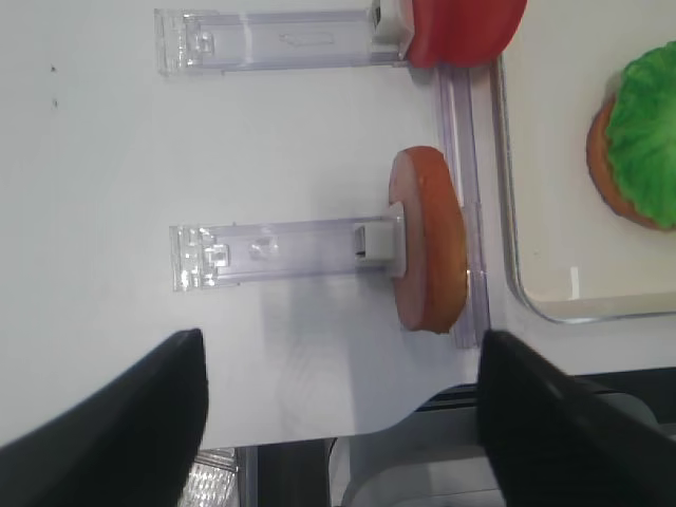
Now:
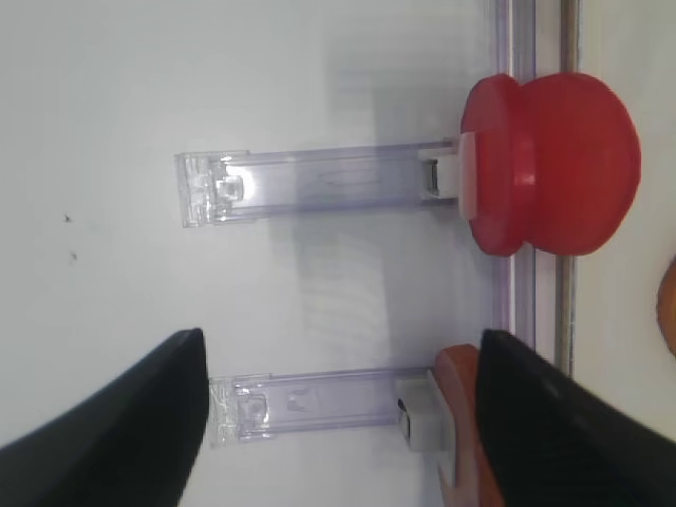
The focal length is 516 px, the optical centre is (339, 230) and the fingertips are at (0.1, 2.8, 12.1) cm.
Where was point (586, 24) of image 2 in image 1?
out of view
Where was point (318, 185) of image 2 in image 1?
[281, 44]
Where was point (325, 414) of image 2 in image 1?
[288, 264]
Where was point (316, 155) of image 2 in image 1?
[278, 18]
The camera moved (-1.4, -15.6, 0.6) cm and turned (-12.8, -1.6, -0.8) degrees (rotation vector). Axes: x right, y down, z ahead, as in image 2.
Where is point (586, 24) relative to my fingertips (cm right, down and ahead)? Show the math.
In image 1: out of view, so can't triangulate
Depth by eye ≈ 27.0 cm
Right of the camera ≈ 12.8 cm
Down from the camera ≈ -10.6 cm
From the fingertips = (right, down, depth) − fingertips = (12.8, -10.6, 27.0) − (0.1, 2.8, 12.1) = (12.7, -13.4, 14.9) cm
Would closing now pinch that exact spot? no
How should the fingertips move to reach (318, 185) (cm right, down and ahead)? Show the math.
In image 1: (281, 44)
Lens distortion: small
With the camera's turn undone = (281, 44) rotated by (12.8, 1.6, 0.8) degrees = (293, -100)
Shift in y = -100 − 185 = -285 px
Pixels from centre = -100 − 230 = -330 px
Depth = (focal length × move down − pixels from centre × move ahead) ÷ shift = (516 × (-15.6) − (-330) × 0.6) ÷ (-285) = (-8049.6 − (-198)) ÷ (-285) = -7851.6 ÷ (-285) = 27.5 cm
Right of the camera = (x − centre x) × depth ÷ focal length = (318 − 339) × 27.5 ÷ 516 = -1.1 cm
Down from the camera = (y − centre y) × depth ÷ focal length = (185 − 230) × 27.5 ÷ 516 = -2.4 cm
From the fingertips = (right, down, depth) − fingertips = (-1.1, -2.4, 27.5) − (0.1, 2.8, 12.1) = (-1.2, -5.2, 15.4) cm
Would closing now pinch that exact spot? no
